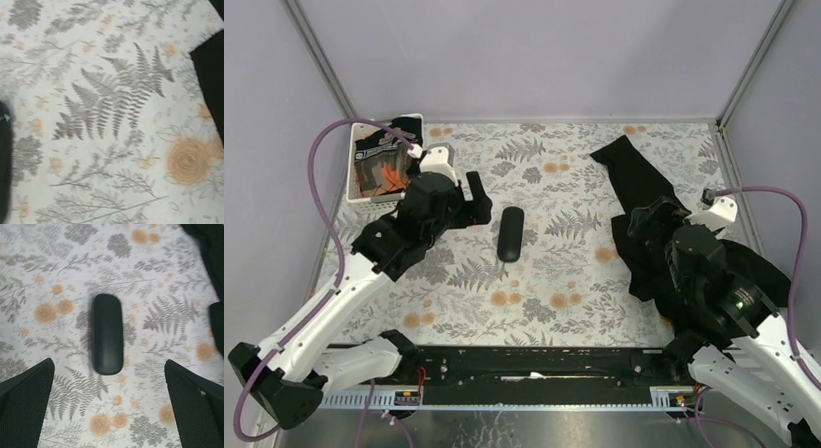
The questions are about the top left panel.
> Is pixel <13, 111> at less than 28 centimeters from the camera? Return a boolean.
false
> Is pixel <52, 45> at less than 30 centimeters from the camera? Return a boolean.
false
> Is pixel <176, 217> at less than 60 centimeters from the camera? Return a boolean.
true
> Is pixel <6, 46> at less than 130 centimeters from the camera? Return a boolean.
true
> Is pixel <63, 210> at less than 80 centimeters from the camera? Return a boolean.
true
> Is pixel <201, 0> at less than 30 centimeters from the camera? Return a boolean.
false
